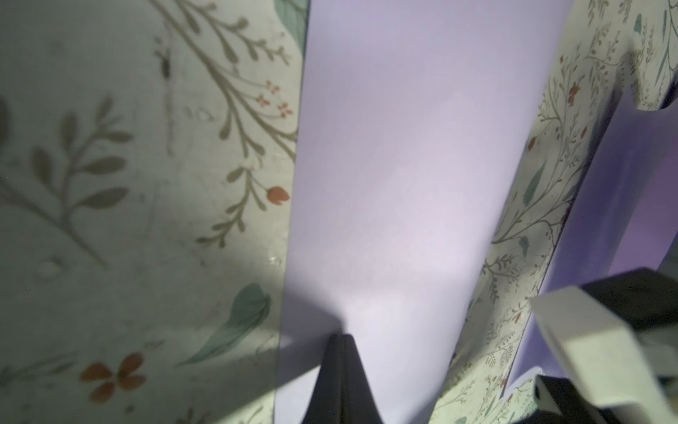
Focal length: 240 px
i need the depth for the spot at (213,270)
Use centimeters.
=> 6.5 cm.
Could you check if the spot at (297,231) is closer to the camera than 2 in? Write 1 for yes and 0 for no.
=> 0
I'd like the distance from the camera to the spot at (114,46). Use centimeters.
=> 4.5 cm.
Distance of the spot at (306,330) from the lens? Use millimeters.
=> 87 mm.
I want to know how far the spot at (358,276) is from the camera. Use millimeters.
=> 93 mm.
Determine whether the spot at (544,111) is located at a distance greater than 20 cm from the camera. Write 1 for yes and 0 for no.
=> 0
